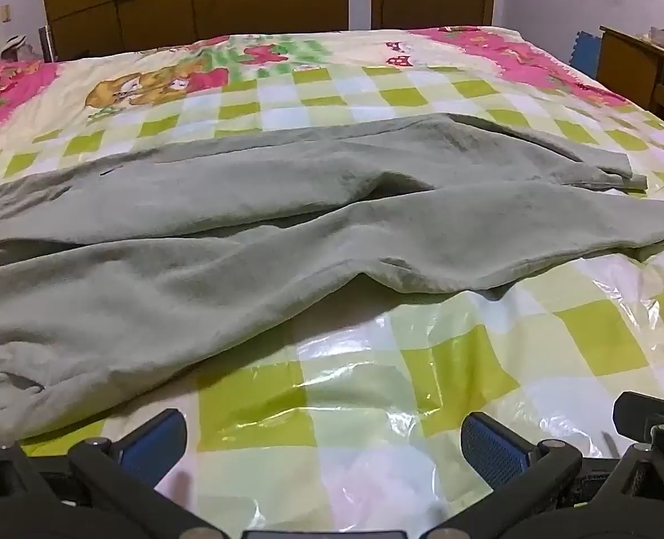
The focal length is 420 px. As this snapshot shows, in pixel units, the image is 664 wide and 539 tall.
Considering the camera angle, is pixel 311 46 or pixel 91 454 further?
pixel 311 46

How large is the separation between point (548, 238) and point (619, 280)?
0.230 feet

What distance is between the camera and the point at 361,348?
233 millimetres

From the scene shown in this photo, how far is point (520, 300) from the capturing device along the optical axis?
0.862ft

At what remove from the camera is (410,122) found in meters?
0.460

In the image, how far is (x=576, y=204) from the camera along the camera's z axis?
34.3 cm

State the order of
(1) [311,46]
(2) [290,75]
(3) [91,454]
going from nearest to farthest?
(3) [91,454]
(2) [290,75]
(1) [311,46]

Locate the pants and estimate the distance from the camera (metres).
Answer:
(185, 257), 0.279 metres

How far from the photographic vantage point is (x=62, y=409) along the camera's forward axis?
0.179m

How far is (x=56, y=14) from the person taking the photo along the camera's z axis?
1652 mm

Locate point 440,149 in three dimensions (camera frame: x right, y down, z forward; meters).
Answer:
(0.116, -0.130, 0.430)

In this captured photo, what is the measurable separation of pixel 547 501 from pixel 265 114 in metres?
0.519

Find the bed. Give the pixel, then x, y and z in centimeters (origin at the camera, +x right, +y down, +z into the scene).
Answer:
[354, 353], at (1.2, 4.6, 22.9)

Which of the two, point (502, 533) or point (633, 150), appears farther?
point (633, 150)

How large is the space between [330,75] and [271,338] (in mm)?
530

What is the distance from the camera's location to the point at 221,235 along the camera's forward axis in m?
0.318

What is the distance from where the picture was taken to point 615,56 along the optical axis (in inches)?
48.11

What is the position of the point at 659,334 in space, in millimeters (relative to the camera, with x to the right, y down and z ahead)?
(239, 38, 236)

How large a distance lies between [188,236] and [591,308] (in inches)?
11.63
